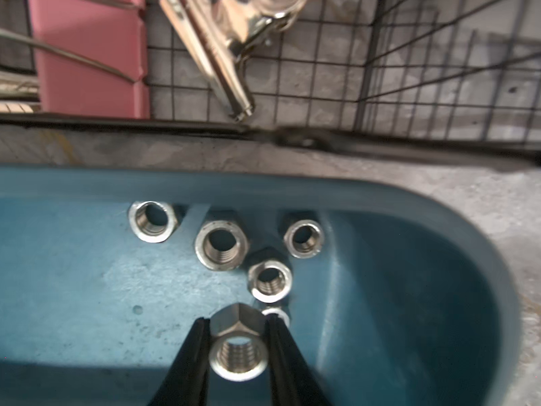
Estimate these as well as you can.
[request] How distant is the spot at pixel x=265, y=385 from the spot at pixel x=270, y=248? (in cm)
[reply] approx 8.6 cm
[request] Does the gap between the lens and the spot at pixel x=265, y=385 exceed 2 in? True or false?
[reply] True
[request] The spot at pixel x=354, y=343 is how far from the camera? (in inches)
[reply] 5.0 in, roughly.
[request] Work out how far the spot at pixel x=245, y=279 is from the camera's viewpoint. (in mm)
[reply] Somewhere near 120 mm.
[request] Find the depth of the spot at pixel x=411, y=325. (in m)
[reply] It's roughly 0.092 m from the lens.
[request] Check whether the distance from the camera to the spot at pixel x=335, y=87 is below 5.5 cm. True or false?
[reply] False
